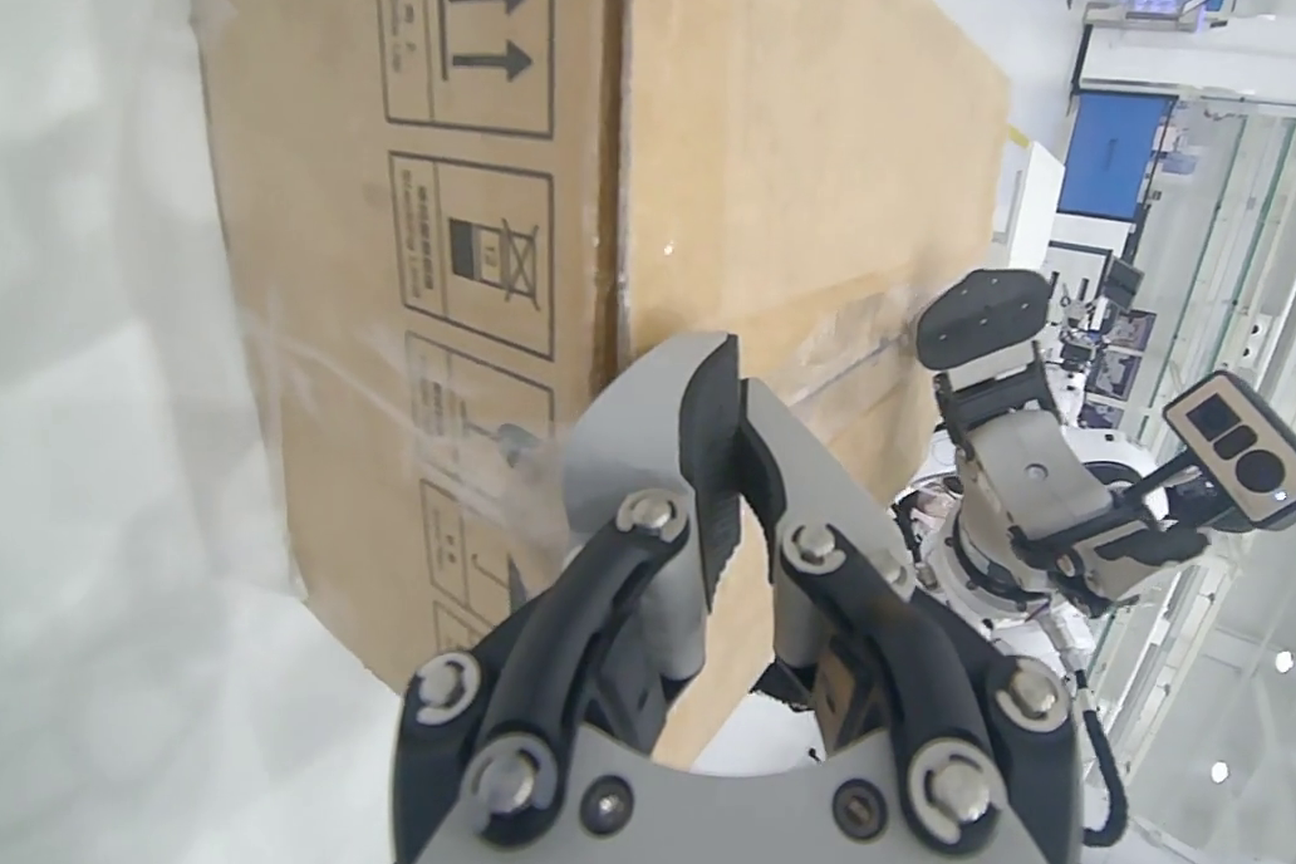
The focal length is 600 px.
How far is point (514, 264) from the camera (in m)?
0.11
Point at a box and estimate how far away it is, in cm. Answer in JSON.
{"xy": [555, 82], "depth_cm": 9.2}
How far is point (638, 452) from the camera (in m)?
0.10
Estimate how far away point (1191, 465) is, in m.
0.27
